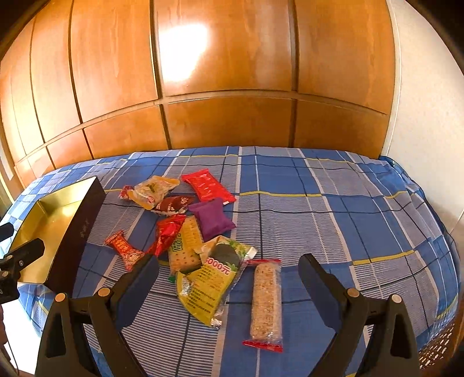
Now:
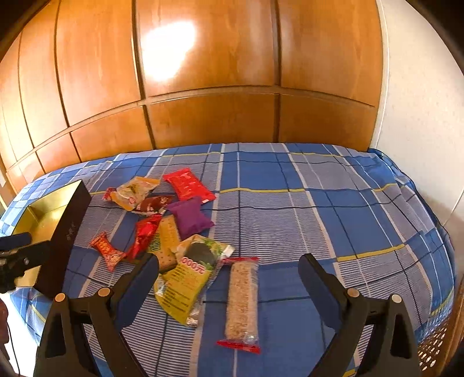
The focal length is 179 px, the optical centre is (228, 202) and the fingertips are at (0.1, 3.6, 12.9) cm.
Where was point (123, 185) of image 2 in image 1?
[141, 183]
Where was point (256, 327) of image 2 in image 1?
[280, 327]
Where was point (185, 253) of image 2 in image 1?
[210, 254]
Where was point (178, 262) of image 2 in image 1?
[203, 263]
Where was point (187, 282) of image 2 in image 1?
[212, 282]
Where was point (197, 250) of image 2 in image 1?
[222, 252]
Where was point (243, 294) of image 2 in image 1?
[268, 294]
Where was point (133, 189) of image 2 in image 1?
[152, 188]
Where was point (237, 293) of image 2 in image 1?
[262, 293]
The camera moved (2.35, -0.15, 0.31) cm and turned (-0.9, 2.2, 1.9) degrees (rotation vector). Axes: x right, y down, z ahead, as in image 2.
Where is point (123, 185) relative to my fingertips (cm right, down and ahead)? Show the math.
Match in image 1: (141, 183)
Lens distortion: too large to triangulate
Depth by eye ≈ 29.2 cm
Right of the camera ≈ -19.5 cm
Down from the camera ≈ -3.2 cm
From the fingertips = (right, down, depth) − fingertips = (-19.5, -3.2, 29.2) − (0.1, 3.6, 12.9) = (-19.6, -6.8, 16.3) cm
Is that point where the fingertips would close? no
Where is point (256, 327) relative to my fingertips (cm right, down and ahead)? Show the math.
Match in image 1: (280, 327)
Lens distortion: too large to triangulate
Depth by eye ≈ 14.0 cm
Right of the camera ≈ 2.8 cm
Down from the camera ≈ 12.1 cm
From the fingertips = (right, down, depth) − fingertips = (2.8, 12.1, 14.0) − (0.1, 3.6, 12.9) = (2.7, 8.5, 1.1) cm
Is that point where the fingertips would close? no
